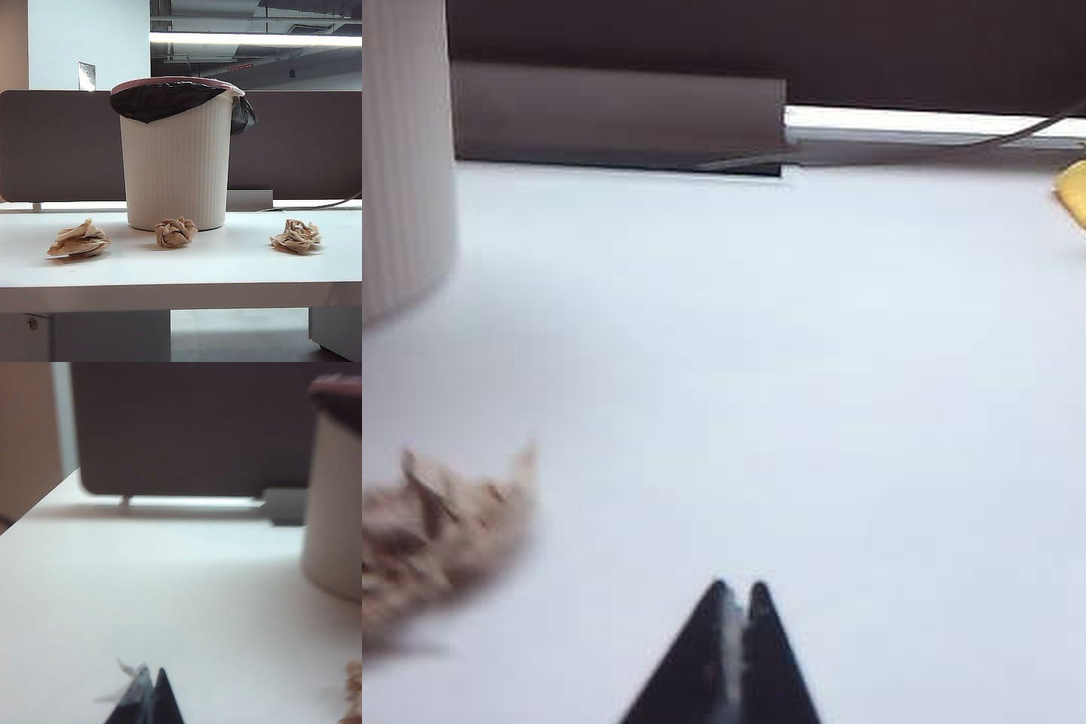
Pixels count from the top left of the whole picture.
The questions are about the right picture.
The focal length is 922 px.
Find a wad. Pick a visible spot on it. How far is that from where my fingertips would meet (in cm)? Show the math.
Where the fingertips would meet: pixel (732, 598), depth ≈ 9.6 cm
Wad: pixel (420, 538), depth ≈ 32.3 cm
Forward = object depth - fingertip depth = 32.3 - 9.6 = 22.7 cm
Right of the fingertips ≈ -13.0 cm
Down from the fingertips ≈ 6.7 cm
Distance = sqrt(forward^2 + right^2 + down^2) = sqrt(22.7^2 + (-13.0)^2 + 6.7^2) = 27.0 cm
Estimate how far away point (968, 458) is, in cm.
40.5
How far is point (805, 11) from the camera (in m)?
0.792
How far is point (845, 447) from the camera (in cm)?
40.8
